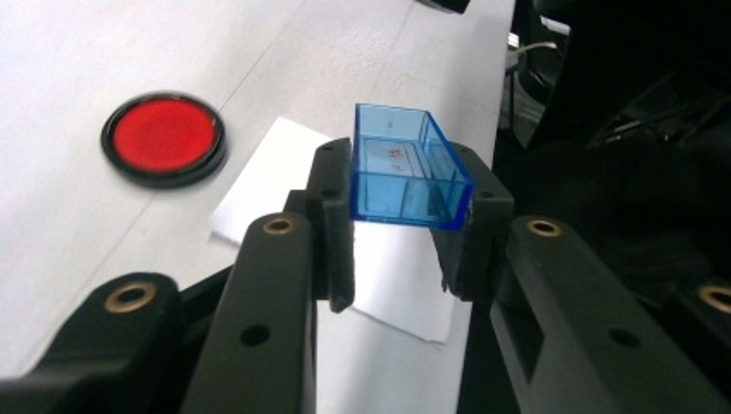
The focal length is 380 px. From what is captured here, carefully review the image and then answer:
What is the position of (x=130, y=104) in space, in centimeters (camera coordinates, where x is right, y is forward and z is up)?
(-14.6, 23.1, 6.4)

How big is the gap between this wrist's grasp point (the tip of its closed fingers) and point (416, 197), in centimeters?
2.2

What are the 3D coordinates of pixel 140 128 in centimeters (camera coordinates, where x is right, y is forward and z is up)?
(-13.6, 22.5, 4.8)

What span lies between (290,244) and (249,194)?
167 mm

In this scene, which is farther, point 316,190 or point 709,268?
point 709,268

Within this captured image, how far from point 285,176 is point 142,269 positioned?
96 millimetres

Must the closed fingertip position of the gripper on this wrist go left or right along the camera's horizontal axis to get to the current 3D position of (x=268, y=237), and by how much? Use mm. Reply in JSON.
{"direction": "left", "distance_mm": 24}

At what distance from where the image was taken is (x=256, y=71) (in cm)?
28.4

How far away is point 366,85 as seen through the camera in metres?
0.303

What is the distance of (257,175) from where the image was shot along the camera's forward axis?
23.8 cm

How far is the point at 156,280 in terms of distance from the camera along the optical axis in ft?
0.210

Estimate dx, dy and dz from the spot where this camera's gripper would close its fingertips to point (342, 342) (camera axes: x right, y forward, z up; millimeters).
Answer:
(-17, 92, -77)

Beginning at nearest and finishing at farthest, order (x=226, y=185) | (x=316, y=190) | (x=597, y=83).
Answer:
(x=316, y=190) < (x=226, y=185) < (x=597, y=83)

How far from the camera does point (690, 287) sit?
2.49 inches

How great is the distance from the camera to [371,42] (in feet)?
1.092

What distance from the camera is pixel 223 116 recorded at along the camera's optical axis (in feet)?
0.843

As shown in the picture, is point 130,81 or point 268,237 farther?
point 130,81

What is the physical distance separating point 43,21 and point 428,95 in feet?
0.947

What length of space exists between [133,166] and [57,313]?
82mm

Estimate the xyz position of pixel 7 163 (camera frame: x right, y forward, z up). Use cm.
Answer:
(-20.2, 21.0, 2.5)

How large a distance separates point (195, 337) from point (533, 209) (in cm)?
27.7

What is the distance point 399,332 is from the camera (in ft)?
0.685

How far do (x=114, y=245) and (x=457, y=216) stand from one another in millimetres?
194

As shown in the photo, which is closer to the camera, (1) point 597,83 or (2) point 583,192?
(2) point 583,192

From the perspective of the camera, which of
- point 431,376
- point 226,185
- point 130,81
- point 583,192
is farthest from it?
point 583,192

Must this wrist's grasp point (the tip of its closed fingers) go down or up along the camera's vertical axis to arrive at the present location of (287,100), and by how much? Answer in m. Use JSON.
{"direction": "up", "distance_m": 0.074}

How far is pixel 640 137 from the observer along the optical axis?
0.344m
